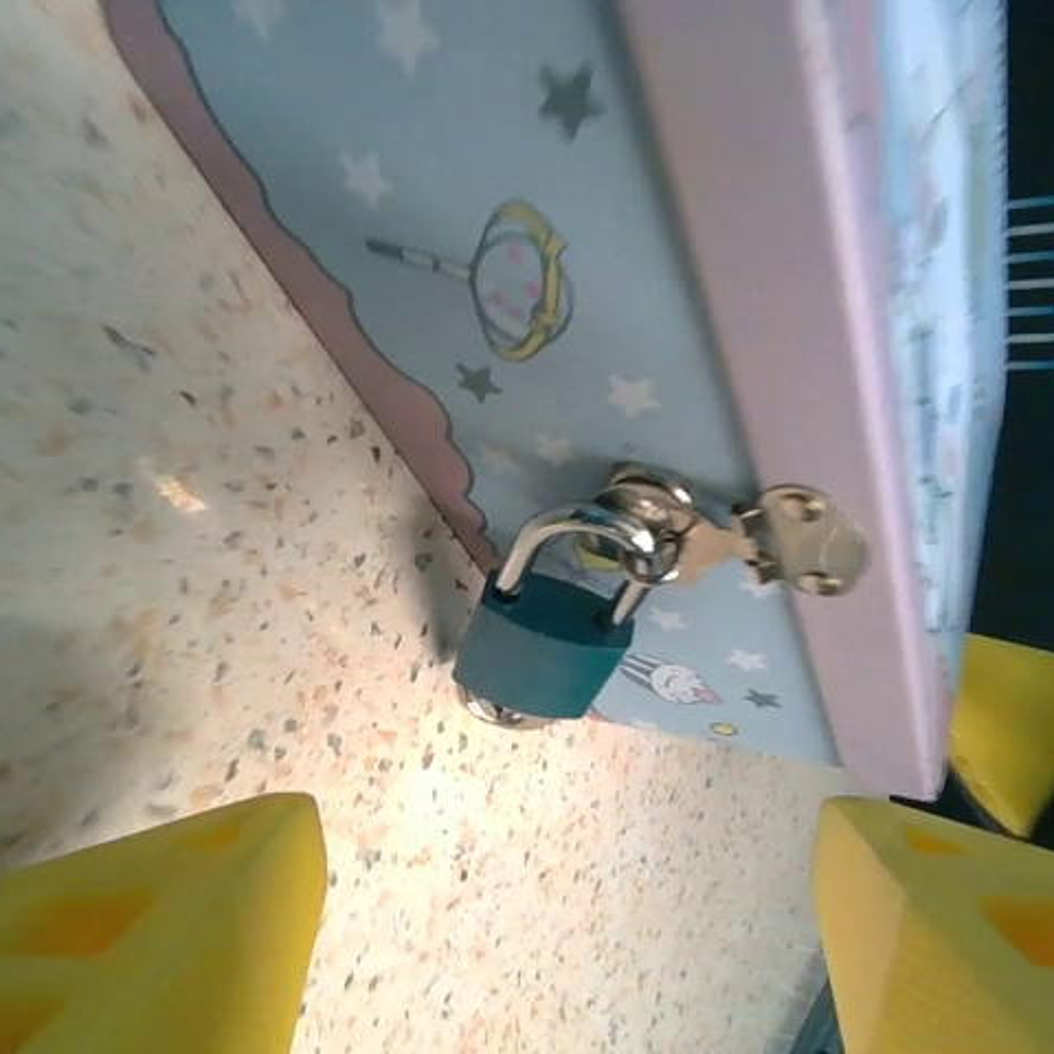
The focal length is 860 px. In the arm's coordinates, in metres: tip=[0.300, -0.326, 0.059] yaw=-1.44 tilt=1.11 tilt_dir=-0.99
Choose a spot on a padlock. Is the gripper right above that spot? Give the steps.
Padlock: pixel (543, 637)
Where the gripper would land: (262, 762)
Gap right in the image ≈ 0.029 m
Gap up in the image ≈ 0.015 m
Image right, in the arm's axes = (cos(yaw), sin(yaw)) = (cos(-1.44), sin(-1.44)) = (0.130, -0.991)
Image up, in the arm's axes = (-sin(yaw), cos(yaw)) = (0.991, 0.130)
Move = gap right * image right + gap up * image up = 0.029 * (0.130, -0.991) + 0.015 * (0.991, 0.130) = (0.019, -0.027) m
New position = tip + move = (0.300, -0.326) + (0.019, -0.027) = (0.319, -0.353) m
Distance to move = sqrt(0.019^2 + (-0.027)^2) = 0.033 m
Lined up (within 0.02 m)? 0.033 >= 0.02, so no
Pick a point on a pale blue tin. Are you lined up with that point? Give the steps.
Pale blue tin: pixel (512, 198)
Where the gripper would land: (262, 762)
Gap right in the image ≈ -0.004 m
Gap up in the image ≈ 0.068 m
Image right, in the arm's axes = (cos(yaw), sin(yaw)) = (cos(-1.44), sin(-1.44)) = (0.130, -0.991)
Image up, in the arm's axes = (-sin(yaw), cos(yaw)) = (0.991, 0.130)
Move = gap right * image right + gap up * image up = -0.004 * (0.130, -0.991) + 0.068 * (0.991, 0.130) = (0.067, 0.013) m
New position = tip + move = (0.300, -0.326) + (0.067, 0.013) = (0.367, -0.313) m
Distance to move = sqrt(0.067^2 + 0.013^2) = 0.068 m
Lined up (within 0.02 m)? 0.068 >= 0.02, so no
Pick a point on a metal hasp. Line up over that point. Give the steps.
Metal hasp: pixel (776, 534)
Where the gripper would land: (262, 762)
Gap right in the image ≈ 0.030 m
Gap up in the image ≈ 0.032 m
Image right, in the arm's axes = (cos(yaw), sin(yaw)) = (cos(-1.44), sin(-1.44)) = (0.130, -0.991)
Image up, in the arm's axes = (-sin(yaw), cos(yaw)) = (0.991, 0.130)
Move = gap right * image right + gap up * image up = 0.030 * (0.130, -0.991) + 0.032 * (0.991, 0.130) = (0.036, -0.026) m
New position = tip + move = (0.300, -0.326) + (0.036, -0.026) = (0.336, -0.352) m
Distance to move = sqrt(0.036^2 + (-0.026)^2) = 0.044 m
Lined up already (within 0.02 m)? 0.044 >= 0.02, so no
